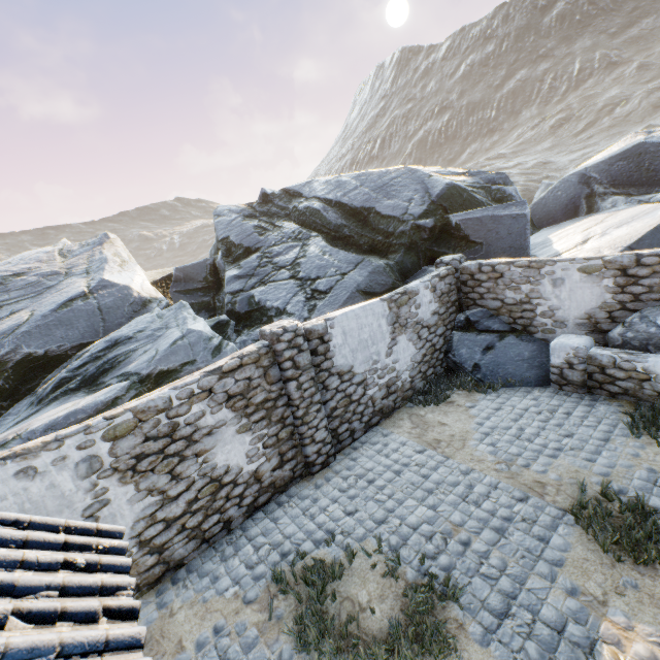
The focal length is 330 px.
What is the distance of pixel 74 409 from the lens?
738 cm

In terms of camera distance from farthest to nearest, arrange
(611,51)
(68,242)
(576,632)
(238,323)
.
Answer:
(611,51) > (68,242) > (238,323) > (576,632)

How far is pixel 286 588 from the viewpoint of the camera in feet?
15.0

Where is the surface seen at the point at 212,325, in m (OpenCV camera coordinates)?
(-4.13, -0.16, 11.66)

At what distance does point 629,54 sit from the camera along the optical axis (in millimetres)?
53094

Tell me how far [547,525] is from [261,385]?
500 cm

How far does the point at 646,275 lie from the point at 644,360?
1.73m

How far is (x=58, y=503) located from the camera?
447 centimetres

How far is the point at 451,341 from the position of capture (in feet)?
31.6

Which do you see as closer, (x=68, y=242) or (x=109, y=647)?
(x=109, y=647)

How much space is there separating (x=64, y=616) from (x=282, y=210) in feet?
52.3

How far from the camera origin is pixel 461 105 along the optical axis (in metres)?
69.7

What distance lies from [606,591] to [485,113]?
81537 mm

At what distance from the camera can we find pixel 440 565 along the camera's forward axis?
15.3 feet

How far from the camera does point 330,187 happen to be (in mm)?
14984

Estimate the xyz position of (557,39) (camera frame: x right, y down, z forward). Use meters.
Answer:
(43.11, -55.04, 62.56)

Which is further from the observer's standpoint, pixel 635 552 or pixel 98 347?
pixel 98 347

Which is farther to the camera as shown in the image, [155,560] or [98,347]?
[98,347]

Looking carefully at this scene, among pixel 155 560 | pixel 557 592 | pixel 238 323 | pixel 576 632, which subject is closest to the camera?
pixel 576 632

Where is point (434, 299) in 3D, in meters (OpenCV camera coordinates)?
(2.89, -0.84, 9.11)

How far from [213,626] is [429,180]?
1457 centimetres

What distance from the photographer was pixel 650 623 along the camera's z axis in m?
3.59

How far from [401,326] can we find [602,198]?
1160 centimetres
